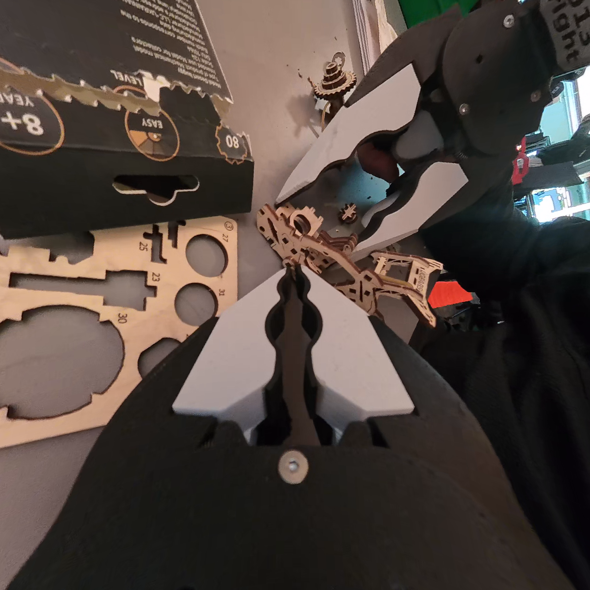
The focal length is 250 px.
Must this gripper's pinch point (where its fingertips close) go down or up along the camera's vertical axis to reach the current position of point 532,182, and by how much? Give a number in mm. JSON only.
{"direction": "up", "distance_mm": 824}

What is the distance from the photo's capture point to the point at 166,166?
0.302ft

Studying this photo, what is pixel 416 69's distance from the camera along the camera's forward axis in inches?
5.30

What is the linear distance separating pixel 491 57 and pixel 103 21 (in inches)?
7.07

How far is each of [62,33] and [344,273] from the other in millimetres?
178

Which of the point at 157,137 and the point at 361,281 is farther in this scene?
the point at 361,281

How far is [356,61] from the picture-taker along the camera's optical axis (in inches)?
11.11

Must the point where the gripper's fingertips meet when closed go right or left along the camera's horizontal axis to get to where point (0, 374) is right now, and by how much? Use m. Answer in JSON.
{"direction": "left", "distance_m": 0.087}

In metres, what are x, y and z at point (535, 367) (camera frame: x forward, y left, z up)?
(0.213, -0.207, -0.062)

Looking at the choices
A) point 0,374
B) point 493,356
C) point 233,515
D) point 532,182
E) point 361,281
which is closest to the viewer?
point 233,515

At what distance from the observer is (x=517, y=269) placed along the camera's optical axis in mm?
324

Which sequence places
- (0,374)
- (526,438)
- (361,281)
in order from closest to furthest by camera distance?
(0,374), (361,281), (526,438)

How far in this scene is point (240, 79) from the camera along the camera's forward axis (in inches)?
6.16

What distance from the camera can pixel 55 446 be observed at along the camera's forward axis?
0.08 m

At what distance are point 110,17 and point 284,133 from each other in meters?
0.11

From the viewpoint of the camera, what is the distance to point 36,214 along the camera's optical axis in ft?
0.24

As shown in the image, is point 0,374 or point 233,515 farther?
point 0,374

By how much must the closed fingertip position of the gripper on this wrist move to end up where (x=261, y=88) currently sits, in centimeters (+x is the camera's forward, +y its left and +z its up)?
(1.6, 2.3, 12.4)

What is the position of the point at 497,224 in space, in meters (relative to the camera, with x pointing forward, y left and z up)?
(0.293, -0.240, 0.083)

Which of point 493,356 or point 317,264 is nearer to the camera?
point 317,264

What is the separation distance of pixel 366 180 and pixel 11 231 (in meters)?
0.26

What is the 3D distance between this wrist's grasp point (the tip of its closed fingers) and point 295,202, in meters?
0.06

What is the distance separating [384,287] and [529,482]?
18.4 centimetres

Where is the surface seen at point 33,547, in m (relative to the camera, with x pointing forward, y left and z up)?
(0.072, 0.076, -0.074)

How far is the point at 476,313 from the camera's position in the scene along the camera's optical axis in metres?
2.06

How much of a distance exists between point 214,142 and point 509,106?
0.17 metres

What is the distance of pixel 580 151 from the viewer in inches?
76.72
